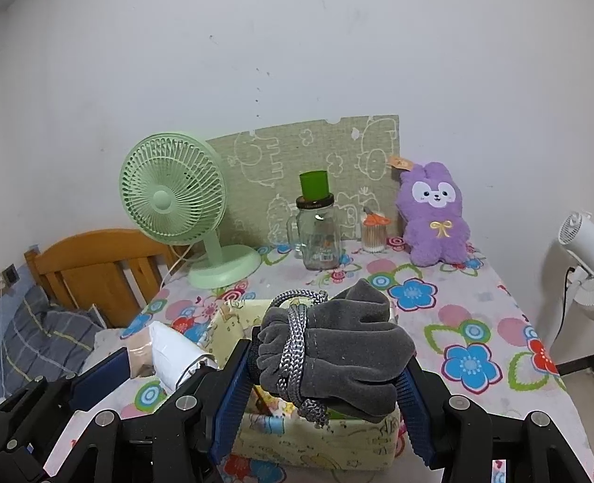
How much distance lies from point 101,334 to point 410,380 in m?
0.855

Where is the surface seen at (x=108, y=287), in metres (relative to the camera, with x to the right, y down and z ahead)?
(-0.664, 0.140, 0.846)

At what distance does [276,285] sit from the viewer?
1.783ft

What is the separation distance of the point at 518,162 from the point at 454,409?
707 millimetres

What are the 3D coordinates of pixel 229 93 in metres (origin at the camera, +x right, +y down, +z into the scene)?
(-0.157, -0.337, 0.583)

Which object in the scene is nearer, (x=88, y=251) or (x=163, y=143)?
(x=163, y=143)

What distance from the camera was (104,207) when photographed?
2.460 ft

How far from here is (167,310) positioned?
0.519 metres

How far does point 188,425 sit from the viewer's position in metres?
0.064

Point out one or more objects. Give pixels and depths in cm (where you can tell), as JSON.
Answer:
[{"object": "braided grey cord", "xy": [294, 350]}, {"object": "grey drawstring pouch", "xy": [348, 355], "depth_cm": 8.9}, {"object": "packet", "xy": [175, 355], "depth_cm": 13.5}]

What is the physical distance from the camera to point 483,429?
0.051 m

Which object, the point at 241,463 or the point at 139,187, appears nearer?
the point at 241,463

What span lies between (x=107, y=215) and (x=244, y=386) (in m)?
0.891

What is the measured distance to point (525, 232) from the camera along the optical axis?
0.582m

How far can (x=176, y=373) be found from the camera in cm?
12.9

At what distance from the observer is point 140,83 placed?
0.586 meters

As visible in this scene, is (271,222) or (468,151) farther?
(271,222)
